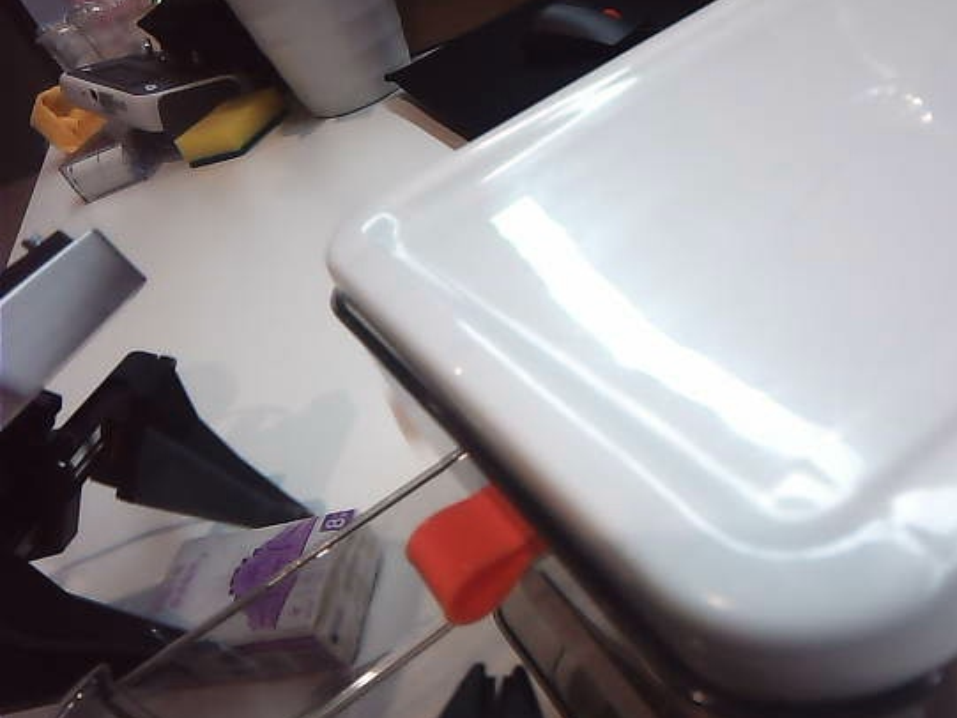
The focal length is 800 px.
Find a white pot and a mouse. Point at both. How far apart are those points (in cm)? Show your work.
White pot: pixel (324, 22), depth: about 74.7 cm
Mouse: pixel (568, 27), depth: about 61.4 cm
Offset across the image: about 23.5 cm
Depth offset = 74.7 - 61.4 = 13.3 cm
Straight-line distance = sqrt(offset across the image^2 + depth offset^2) = sqrt(23.5^2 + 13.3^2) = 27.0 cm
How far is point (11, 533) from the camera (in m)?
0.267
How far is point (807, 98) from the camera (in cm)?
13.5
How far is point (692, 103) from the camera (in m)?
0.148
